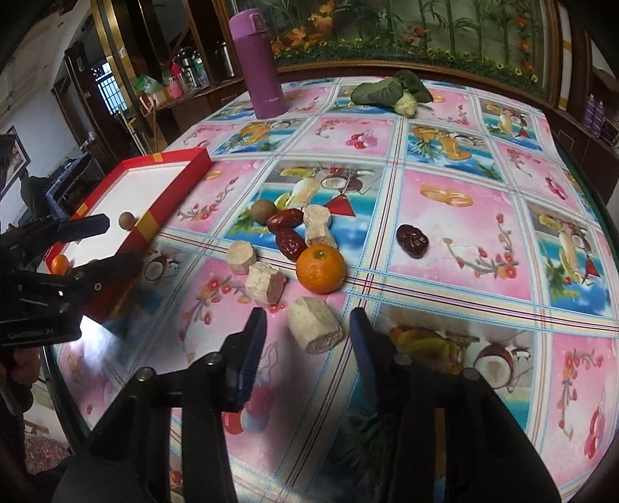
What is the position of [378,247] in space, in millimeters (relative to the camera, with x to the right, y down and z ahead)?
(52, -6, 167)

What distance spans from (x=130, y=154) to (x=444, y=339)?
4140mm

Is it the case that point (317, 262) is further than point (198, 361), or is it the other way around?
point (317, 262)

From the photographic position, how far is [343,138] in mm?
280

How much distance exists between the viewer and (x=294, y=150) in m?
0.278

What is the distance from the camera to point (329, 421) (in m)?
0.103

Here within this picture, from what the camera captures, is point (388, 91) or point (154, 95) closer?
point (388, 91)

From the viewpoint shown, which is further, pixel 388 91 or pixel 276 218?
pixel 388 91

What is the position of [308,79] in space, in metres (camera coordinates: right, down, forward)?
(0.012, -0.925, 1.006)

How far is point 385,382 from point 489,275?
0.421ft

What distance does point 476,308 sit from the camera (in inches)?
4.86

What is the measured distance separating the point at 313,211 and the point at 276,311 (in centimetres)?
8.1

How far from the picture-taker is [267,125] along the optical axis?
0.361 metres

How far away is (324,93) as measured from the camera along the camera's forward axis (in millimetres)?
406

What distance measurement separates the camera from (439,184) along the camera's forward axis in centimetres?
19.8

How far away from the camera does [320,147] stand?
0.273 meters

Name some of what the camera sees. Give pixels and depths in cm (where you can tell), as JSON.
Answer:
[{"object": "brown longan", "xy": [260, 211], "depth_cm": 19.2}, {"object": "purple flask", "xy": [260, 64], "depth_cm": 30.0}, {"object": "lone dark date", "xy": [413, 241], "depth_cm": 14.9}, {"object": "red-rimmed white tray", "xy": [194, 161], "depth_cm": 26.2}, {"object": "leafy green vegetable", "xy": [395, 91], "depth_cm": 28.6}, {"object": "orange fruit", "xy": [60, 265]}]

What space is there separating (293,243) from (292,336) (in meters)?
0.062
